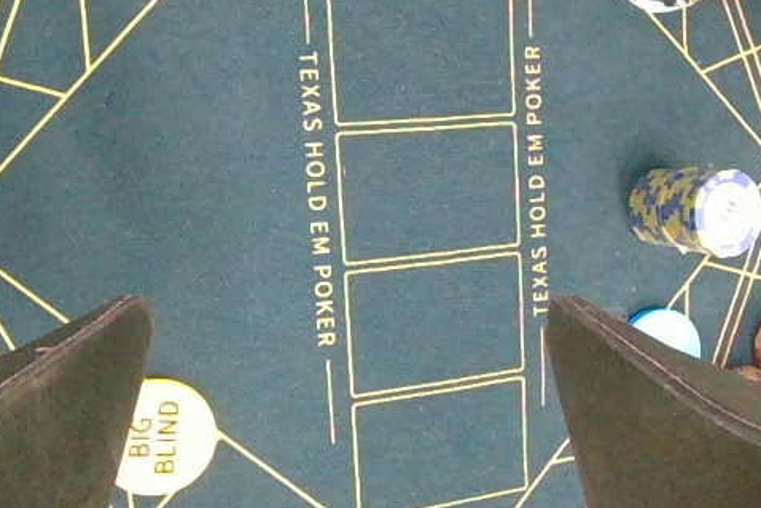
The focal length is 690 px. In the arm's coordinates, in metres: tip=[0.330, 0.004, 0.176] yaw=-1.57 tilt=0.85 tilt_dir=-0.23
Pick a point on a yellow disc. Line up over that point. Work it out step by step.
Yellow disc: at (172, 430)
Going straight down, the gripper lands at: (264, 240)
Error right in the picture ≈ -0.040 m
Error up in the picture ≈ -0.081 m
Picture right, in the arm's axes = (cos(yaw), sin(yaw)) = (cos(-1.57), sin(-1.57)) = (0.001, -1.000)
Picture up, in the arm's axes = (-sin(yaw), cos(yaw)) = (1.000, 0.001)
Move = error right × picture right + error up × picture up = -0.040 × (0.001, -1.000) + (-0.081) × (1.000, 0.001) = (-0.081, 0.040) m
Target = tip + move = (0.330, 0.004) + (-0.081, 0.040) = (0.249, 0.044) m
Distance to move = √((-0.081)² + 0.040²) = 0.090 m
Lined up before moving (within 0.02 m)? 0.090 ≥ 0.02, so no
